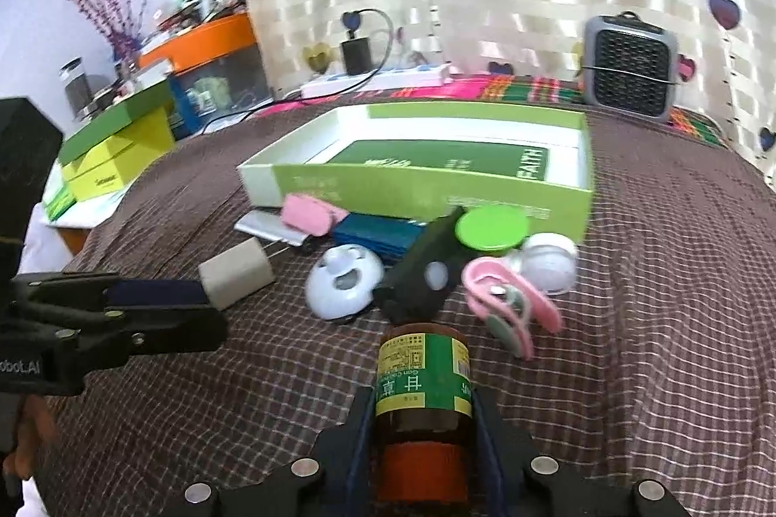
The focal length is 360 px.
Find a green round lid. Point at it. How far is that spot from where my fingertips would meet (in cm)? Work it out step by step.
Where the fingertips would meet: at (422, 406), depth: about 12.9 cm
Green round lid: at (488, 227), depth: about 15.9 cm
Ahead = object depth - fingertip depth = 15.9 - 12.9 = 3.0 cm
Right of the fingertips: about 3.0 cm
Down from the fingertips: about -7.3 cm
Straight-line distance = sqrt(ahead^2 + right^2 + down^2) = sqrt(3.0^2 + 3.0^2 + (-7.3)^2) = 8.4 cm
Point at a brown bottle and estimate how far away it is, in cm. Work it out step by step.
Position in the image: (423, 373)
Edge pixels: (375, 413), (472, 413)
Apparent size = 472 - 375 = 97 px
Actual size: about 2.9 cm
Depth = focal length * actual size / apparent size = 360 * 2.9 / 97 = 10.8 cm
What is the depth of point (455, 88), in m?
0.454
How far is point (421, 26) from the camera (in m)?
0.481
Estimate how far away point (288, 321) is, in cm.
17.0
